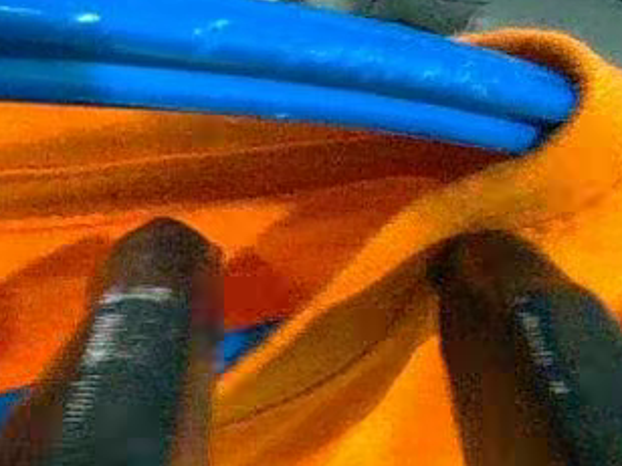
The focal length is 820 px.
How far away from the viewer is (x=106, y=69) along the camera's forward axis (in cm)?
6.8

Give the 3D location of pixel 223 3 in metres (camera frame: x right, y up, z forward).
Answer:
(-0.007, 0.019, 0.069)

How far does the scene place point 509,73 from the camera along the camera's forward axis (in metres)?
0.08

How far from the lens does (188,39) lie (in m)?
0.07

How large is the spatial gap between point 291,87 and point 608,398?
0.123 feet

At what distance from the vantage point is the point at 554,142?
0.09m

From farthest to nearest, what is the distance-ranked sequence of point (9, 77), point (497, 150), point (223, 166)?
point (223, 166) > point (497, 150) > point (9, 77)

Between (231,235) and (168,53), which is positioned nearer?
(168,53)

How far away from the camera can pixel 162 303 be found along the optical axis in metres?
0.07

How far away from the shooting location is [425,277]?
10.0 centimetres

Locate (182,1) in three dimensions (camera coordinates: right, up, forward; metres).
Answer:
(-0.011, 0.019, 0.067)

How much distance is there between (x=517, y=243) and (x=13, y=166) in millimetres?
65

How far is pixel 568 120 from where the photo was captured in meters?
0.09

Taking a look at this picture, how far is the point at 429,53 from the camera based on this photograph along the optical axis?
7.7 centimetres

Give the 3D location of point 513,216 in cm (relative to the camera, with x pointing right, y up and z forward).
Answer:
(2.3, 0.2, 9.5)

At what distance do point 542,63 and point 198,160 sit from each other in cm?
4.6

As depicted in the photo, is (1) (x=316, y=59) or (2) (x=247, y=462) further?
(2) (x=247, y=462)

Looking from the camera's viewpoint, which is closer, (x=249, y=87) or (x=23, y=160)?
(x=249, y=87)

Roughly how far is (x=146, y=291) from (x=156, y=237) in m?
0.01

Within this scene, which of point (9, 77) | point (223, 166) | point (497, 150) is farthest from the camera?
point (223, 166)

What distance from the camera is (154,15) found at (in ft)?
0.22

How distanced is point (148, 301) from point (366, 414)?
0.166 ft

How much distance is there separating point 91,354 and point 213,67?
2.6 centimetres
